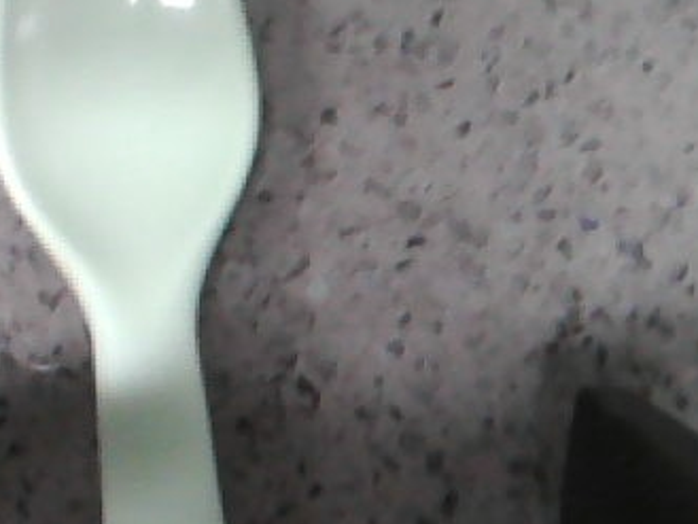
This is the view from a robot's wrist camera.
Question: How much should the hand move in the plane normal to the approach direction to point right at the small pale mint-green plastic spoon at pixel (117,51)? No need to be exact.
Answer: left: 1 cm / up: 4 cm

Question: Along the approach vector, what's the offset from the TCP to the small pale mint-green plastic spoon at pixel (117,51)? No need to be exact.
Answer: 3 cm

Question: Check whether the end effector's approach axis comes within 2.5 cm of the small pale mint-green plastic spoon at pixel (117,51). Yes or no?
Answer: no

